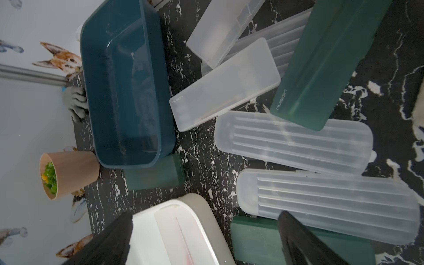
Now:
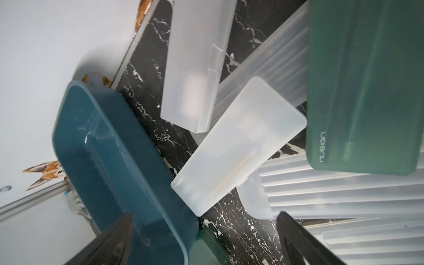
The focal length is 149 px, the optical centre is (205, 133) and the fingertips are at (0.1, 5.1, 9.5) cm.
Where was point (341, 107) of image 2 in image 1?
[302, 77]
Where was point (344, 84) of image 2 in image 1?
[310, 62]
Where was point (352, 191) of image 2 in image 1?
[287, 146]
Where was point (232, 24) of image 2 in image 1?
[265, 3]
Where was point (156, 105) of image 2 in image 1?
[183, 40]
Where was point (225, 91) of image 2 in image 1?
[238, 48]
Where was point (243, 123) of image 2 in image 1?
[241, 71]
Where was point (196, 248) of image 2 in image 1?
[163, 163]
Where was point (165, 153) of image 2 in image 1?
[173, 82]
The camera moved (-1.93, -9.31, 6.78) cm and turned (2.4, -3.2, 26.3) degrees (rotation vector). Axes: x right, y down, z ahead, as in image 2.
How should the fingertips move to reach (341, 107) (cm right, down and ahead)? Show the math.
Same point in image 1: (302, 77)
Lens distortion: small
With the camera's turn undone = (302, 77) rotated by (-2.4, 3.2, -26.3) degrees = (277, 43)
Parallax in x = 277 − 341 = -64 px
Pixels from centre = 277 − 205 = 72 px
Depth = (focal length × move right − pixels from centre × move ahead) / parallax = (149 × (-1.93) − 72 × 6.78) / (-64) = (-287.57 − 488.16) / (-64) = -775.73 / (-64) = 12.1 cm
Right of the camera = (x − centre x) × depth / focal length = (341 − 205) × 12.1 / 149 = 11.0 cm
Down from the camera = (y − centre y) × depth / focal length = (107 − 133) × 12.1 / 149 = -2.1 cm
Offset = (right, down, depth) − fingertips = (11.0, -2.1, 12.1) − (0.1, 5.1, 9.5) = (10.9, -7.2, 2.6) cm
Between the fingers? no
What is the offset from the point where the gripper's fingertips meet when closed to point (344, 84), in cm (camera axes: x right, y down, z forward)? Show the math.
Same point in image 1: (310, 62)
Lens distortion: small
With the camera's turn undone = (310, 62) rotated by (-2.4, 3.2, -26.3) degrees = (278, 26)
Parallax in x = 278 − 344 = -66 px
Pixels from centre = 278 − 205 = 73 px
Depth = (focal length × move right − pixels from centre × move ahead) / parallax = (149 × (-1.93) − 73 × 6.78) / (-66) = (-287.57 − 494.94) / (-66) = -782.51 / (-66) = 11.9 cm
Right of the camera ≈ 11.1 cm
Down from the camera ≈ -3.7 cm
Offset = (right, down, depth) − fingertips = (11.1, -3.7, 11.9) − (0.1, 5.1, 9.5) = (11.0, -8.8, 2.4) cm
Between the fingers? no
